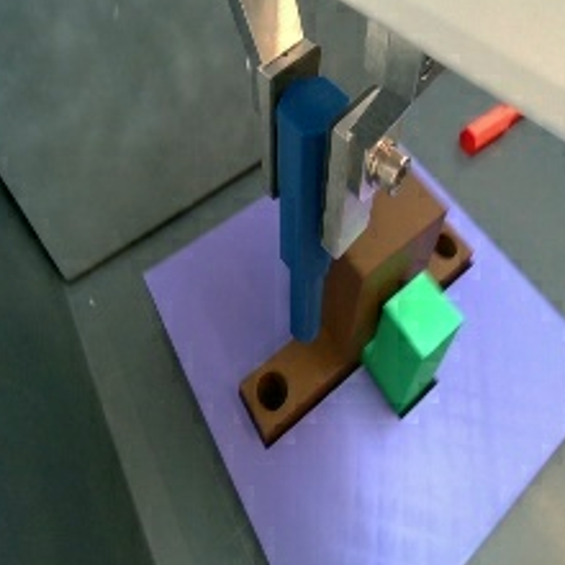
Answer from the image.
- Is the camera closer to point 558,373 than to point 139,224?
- Yes
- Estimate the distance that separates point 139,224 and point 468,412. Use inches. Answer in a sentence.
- Going straight from point 139,224 to point 468,412 covers 11.6 inches.
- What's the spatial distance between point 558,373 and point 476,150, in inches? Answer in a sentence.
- The segment joining point 558,373 and point 476,150 has a length of 8.9 inches.
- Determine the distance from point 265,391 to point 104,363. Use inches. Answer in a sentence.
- Point 265,391 and point 104,363 sit about 5.8 inches from each other.
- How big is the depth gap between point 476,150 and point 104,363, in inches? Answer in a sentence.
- From the viewpoint, point 476,150 is farther than point 104,363 by approximately 3.9 inches.
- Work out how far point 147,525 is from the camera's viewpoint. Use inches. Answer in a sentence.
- The z-distance from the camera to point 147,525 is 10.6 inches.
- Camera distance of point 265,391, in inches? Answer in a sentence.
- The camera is separated from point 265,391 by 10.1 inches.
